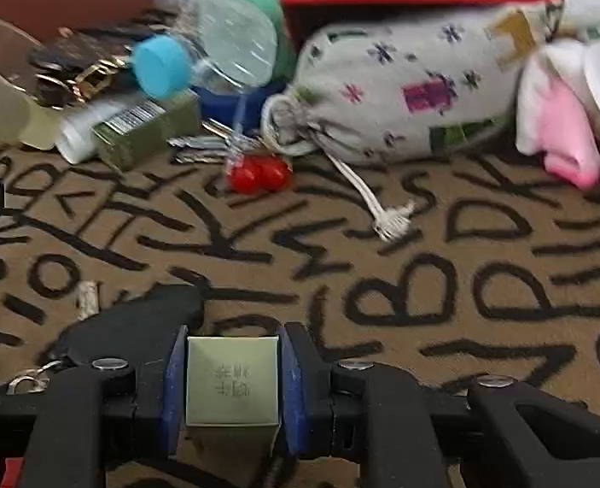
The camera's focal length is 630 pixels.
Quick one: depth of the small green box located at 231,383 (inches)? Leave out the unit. 4.7
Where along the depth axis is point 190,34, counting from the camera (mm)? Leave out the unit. 312
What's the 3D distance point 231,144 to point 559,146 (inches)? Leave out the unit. 6.0
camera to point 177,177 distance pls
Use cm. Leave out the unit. 32.0
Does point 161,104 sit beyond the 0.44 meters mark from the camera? Nope.
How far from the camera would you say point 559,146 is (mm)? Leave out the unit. 270
